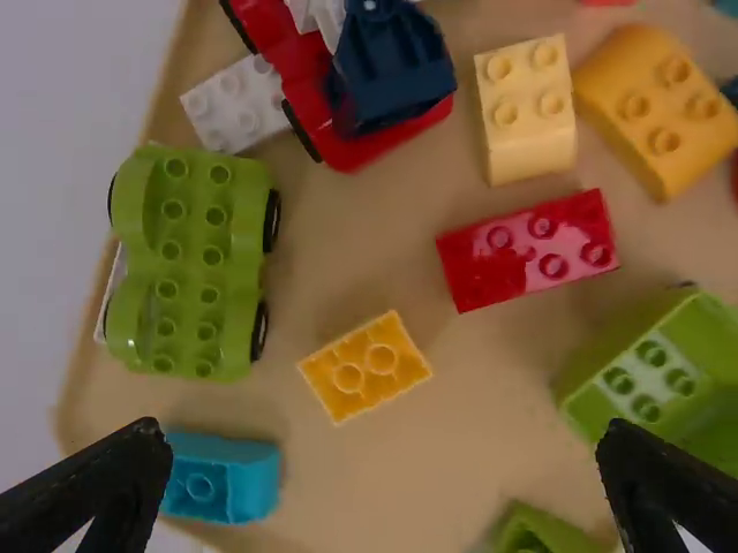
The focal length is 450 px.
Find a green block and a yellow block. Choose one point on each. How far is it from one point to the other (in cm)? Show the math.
Green block: at (193, 212), depth ≈ 17.9 cm
Yellow block: at (360, 371), depth ≈ 19.0 cm
Gap in the image plane ≈ 9.3 cm
Depth gap = 19.0 − 17.9 = 1.1 cm
Total distance = √(gap in the image plane² + depth gap²) = √(9.3² + 1.1²) = 9.4 cm
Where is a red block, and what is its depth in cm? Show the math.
Pixel: (551, 244)
Edges: (445, 275), (610, 227)
Apparent size = √((610 − 445)² + (275 − 227)²) = 172 px
Real size ≈ 6.5 cm
Distance from the camera = focal length × real size ÷ apparent size = 450 × 6.5 ÷ 172 = 17.0 cm
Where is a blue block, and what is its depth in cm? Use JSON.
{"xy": [224, 480], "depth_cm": 20.8}
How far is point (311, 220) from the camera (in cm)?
20.2
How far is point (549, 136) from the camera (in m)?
0.165
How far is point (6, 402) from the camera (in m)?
0.242
